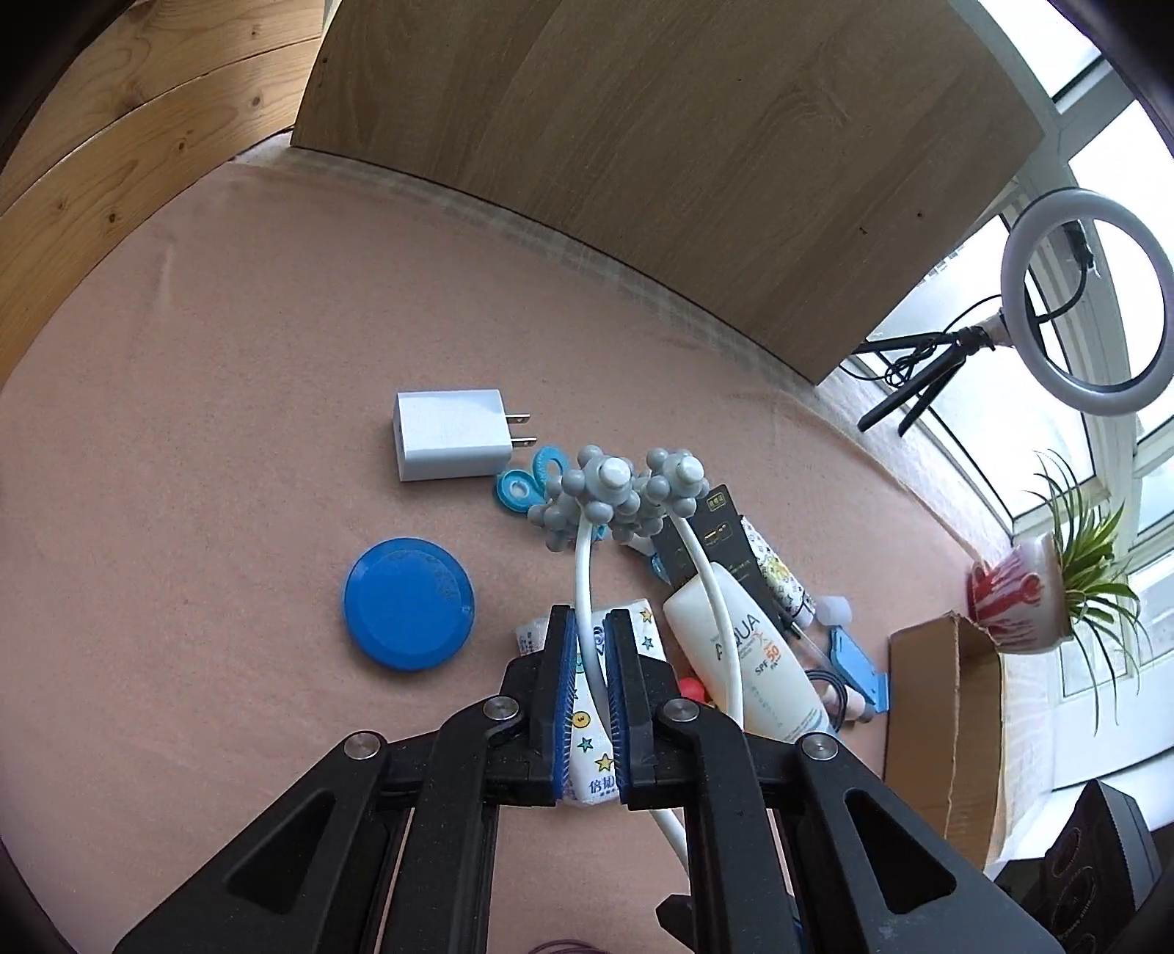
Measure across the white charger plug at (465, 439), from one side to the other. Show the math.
Physical size ≈ 3.7 cm
Edge pixels: (461, 390), (468, 476)
Size in pixels = √((468 − 461)² + (476 − 390)²) = 86 px
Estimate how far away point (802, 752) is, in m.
0.062
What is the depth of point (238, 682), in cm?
11.8
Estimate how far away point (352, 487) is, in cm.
16.9
